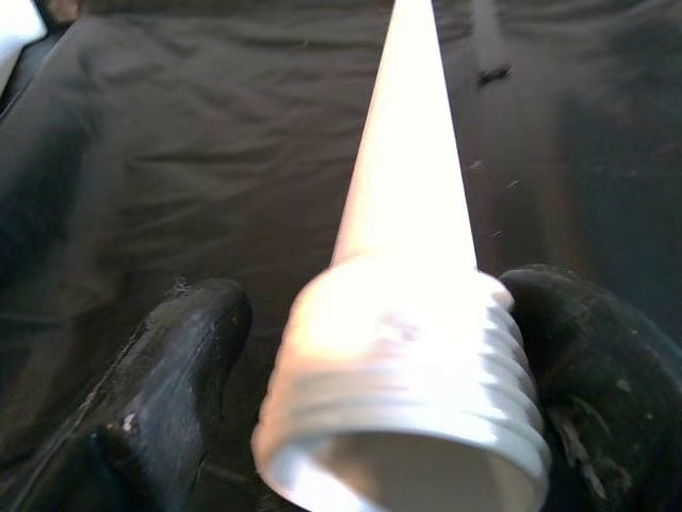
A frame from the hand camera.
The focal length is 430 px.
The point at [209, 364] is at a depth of 2.8 inches.
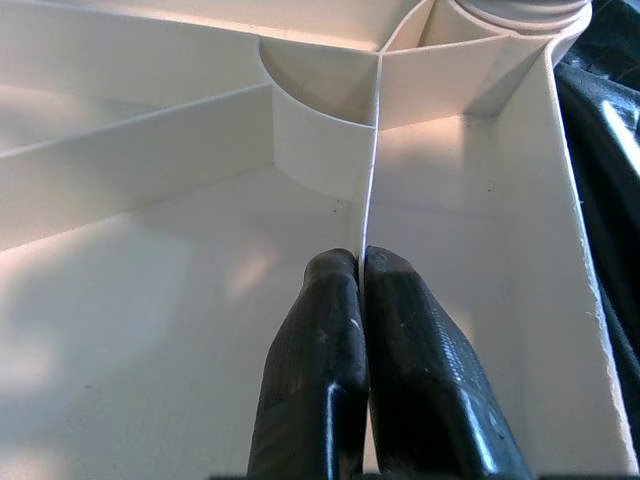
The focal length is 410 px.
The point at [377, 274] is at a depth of 3.1 inches.
